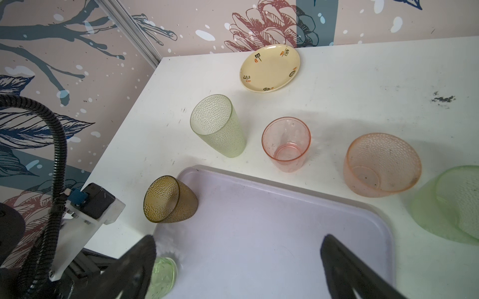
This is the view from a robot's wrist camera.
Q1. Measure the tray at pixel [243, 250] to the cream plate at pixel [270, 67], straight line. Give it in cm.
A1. 39.6 centimetres.

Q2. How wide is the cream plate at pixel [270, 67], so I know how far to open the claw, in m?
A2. 0.151 metres.

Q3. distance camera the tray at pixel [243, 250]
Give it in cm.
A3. 28.3 centimetres.

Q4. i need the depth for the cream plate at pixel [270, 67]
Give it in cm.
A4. 43.9 centimetres.

